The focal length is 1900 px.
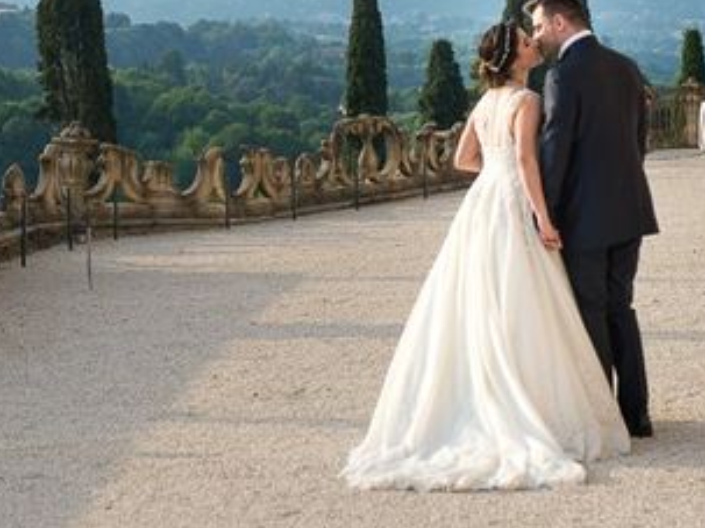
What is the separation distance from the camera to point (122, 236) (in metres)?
19.1

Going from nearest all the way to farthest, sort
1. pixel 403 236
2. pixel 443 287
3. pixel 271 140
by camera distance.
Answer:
pixel 443 287 → pixel 403 236 → pixel 271 140

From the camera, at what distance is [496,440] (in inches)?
293

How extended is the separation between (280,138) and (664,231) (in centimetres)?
4183

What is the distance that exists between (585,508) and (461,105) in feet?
136

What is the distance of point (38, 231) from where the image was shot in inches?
689

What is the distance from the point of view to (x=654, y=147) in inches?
1520

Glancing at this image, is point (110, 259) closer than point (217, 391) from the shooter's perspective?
No

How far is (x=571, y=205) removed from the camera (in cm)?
800

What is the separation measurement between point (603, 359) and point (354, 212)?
1445 centimetres

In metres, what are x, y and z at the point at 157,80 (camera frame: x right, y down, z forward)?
(-7.67, -7.21, 74.05)

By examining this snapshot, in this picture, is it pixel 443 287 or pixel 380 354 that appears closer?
pixel 443 287

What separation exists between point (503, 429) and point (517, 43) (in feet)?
5.29

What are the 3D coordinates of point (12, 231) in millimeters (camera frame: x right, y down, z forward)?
(-3010, -286, 16740)

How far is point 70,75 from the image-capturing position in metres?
43.0

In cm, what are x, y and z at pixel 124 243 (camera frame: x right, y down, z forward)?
(-221, -20, 1839)

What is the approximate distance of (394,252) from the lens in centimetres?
1676

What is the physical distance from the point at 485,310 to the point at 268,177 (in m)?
14.0

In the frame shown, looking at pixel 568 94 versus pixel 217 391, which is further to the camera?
pixel 217 391

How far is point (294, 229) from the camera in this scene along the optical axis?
19.9m

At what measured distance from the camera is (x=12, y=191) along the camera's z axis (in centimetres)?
1705

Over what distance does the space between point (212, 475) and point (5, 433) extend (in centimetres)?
147

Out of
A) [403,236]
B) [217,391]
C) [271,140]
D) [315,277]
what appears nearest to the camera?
[217,391]
